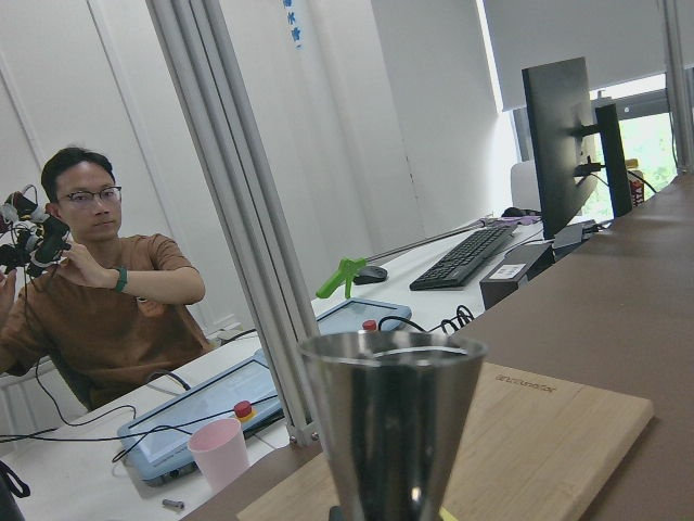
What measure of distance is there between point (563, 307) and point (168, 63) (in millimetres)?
611

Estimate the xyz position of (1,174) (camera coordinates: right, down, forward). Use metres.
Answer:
(-1.378, -0.355, 1.999)

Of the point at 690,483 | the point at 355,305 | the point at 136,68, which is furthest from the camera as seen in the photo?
the point at 136,68

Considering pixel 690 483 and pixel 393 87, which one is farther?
pixel 393 87

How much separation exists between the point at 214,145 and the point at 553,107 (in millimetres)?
752

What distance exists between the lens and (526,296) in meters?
0.82

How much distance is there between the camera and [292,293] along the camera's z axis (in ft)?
1.81

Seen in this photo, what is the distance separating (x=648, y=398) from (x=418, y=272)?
0.93m

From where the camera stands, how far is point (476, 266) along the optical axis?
1.30 metres

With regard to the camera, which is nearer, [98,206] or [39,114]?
[98,206]

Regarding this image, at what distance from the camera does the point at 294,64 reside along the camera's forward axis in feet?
8.60

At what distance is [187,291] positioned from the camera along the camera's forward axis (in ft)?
4.40

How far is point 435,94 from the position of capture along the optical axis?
101.31 inches

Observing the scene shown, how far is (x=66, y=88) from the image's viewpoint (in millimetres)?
2115

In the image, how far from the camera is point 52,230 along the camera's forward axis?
103.7 cm

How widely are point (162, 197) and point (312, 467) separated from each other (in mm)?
2088

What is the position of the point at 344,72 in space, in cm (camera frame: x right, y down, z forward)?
(-1.7, -95.6, 252.4)

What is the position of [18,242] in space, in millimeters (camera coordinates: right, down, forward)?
(-666, -42, 1018)

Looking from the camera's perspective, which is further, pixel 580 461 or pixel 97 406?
pixel 97 406

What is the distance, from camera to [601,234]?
1.00 meters

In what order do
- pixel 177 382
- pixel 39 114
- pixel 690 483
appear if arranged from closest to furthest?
pixel 690 483, pixel 177 382, pixel 39 114

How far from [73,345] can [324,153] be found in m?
1.69
